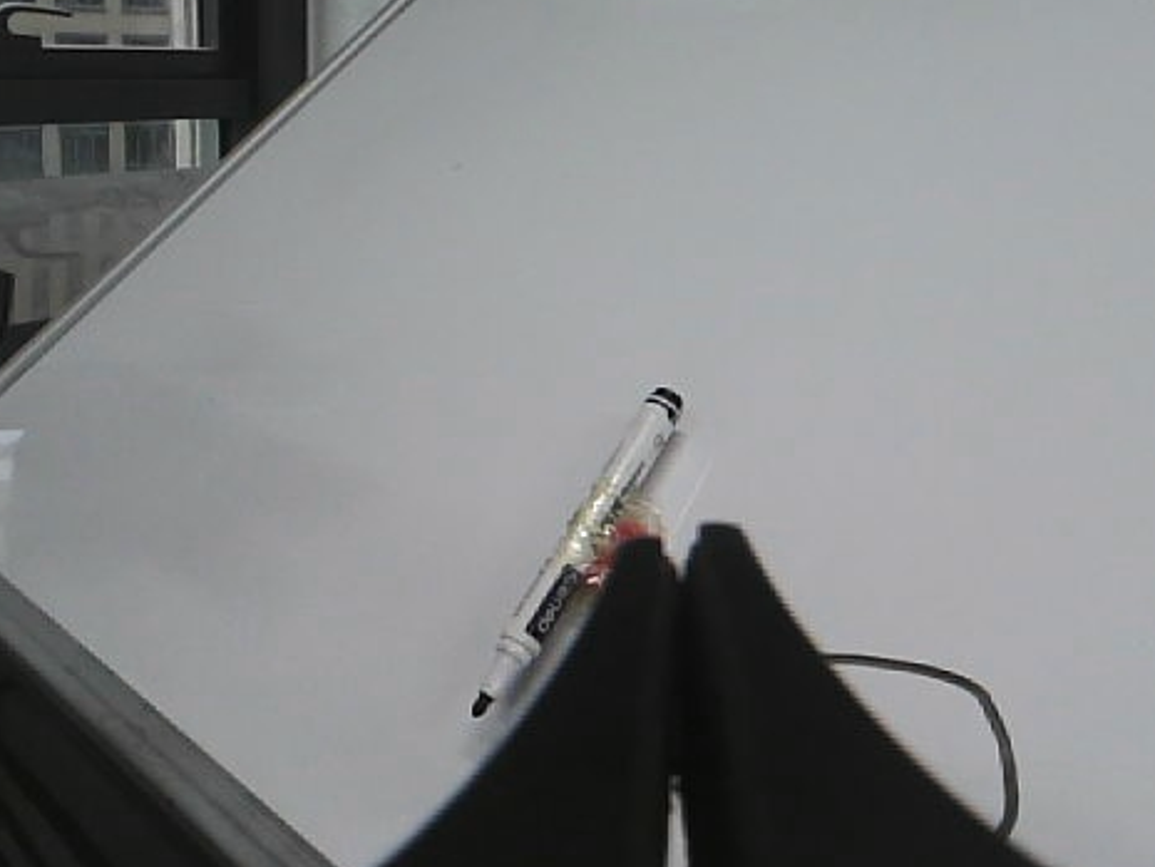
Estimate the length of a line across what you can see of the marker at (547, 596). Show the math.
Real span ≈ 13.7 cm
Edge pixels: (475, 716), (672, 394)
Span in the image = sqrt((672 - 475)^2 + (716 - 394)^2) = 377 px
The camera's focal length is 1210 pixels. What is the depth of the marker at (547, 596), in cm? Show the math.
Depth = focal length * real span / span in the image = 1210 * 13.7 / 377 = 44.0 cm
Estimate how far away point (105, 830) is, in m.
0.620
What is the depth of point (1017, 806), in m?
0.349
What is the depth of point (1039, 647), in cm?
37.5
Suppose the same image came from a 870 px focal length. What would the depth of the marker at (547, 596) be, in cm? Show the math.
Depth = focal length * real span / span in the image = 870 * 13.7 / 377 = 31.6 cm
